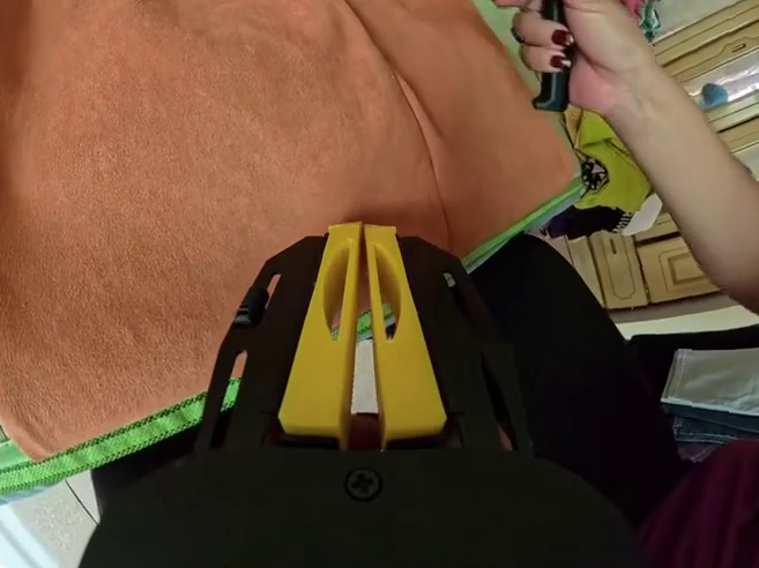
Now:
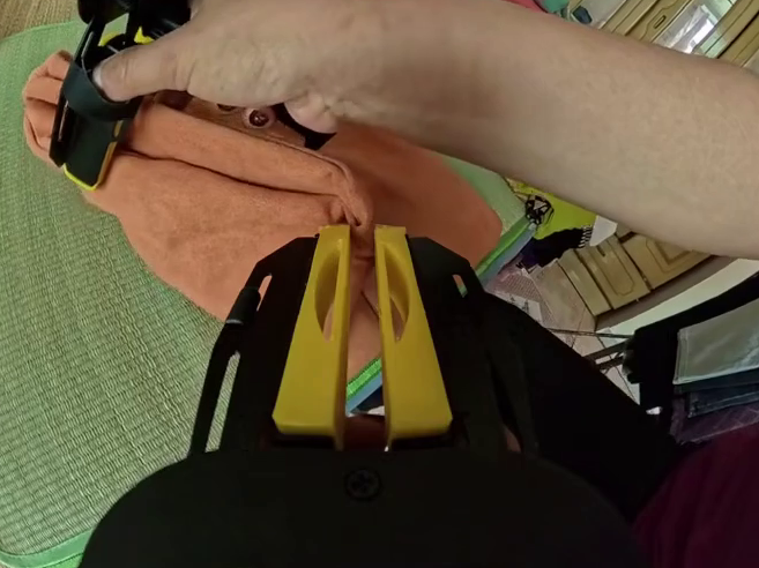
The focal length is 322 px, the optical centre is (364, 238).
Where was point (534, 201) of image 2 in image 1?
[593, 164]
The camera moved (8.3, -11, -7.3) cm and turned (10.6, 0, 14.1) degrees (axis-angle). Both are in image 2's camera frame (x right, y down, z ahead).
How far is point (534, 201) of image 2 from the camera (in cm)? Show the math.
In image 1: (593, 164)
Lens distortion: too large to triangulate
Estimated depth ≈ 82.9 cm
